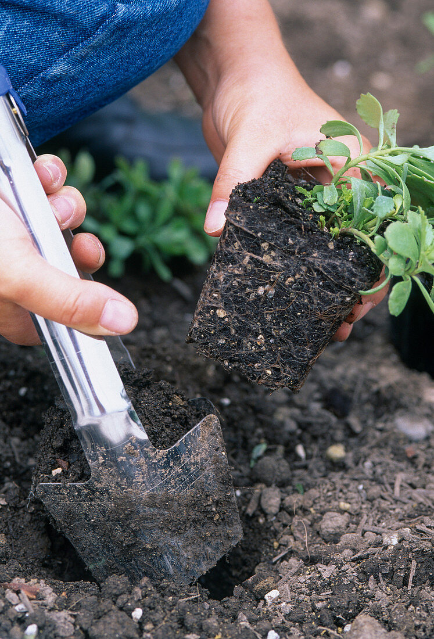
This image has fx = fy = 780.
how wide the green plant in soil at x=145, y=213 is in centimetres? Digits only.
10.5

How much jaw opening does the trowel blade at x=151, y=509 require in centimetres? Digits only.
7.0

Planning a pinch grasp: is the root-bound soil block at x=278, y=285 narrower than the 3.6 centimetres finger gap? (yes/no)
No.

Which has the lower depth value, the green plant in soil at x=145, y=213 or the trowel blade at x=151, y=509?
trowel blade

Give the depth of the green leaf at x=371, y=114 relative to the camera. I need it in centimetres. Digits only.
30.3

